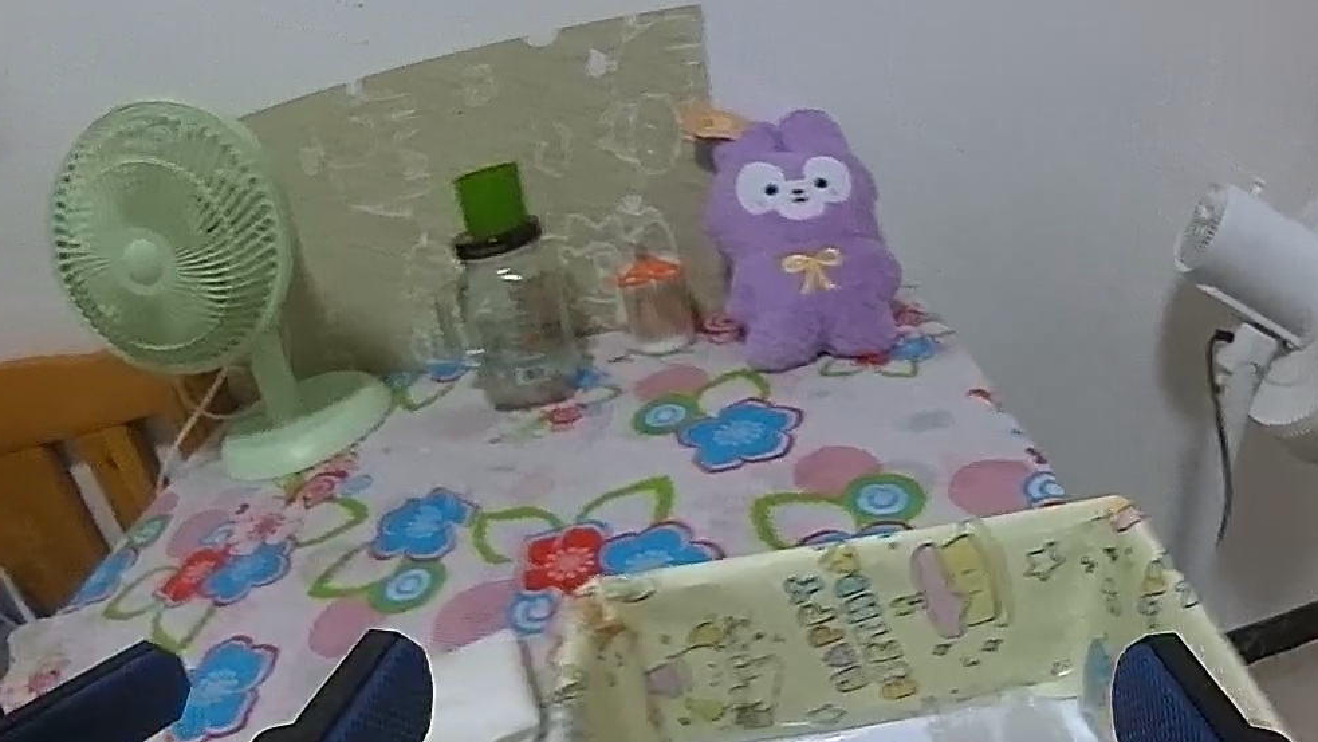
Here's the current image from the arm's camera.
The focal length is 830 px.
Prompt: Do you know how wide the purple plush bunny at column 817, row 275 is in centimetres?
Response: 11.8 centimetres.

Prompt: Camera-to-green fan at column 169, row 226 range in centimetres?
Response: 45.3 centimetres.

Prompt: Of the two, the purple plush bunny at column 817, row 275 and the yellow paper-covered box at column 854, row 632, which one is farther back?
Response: The purple plush bunny.

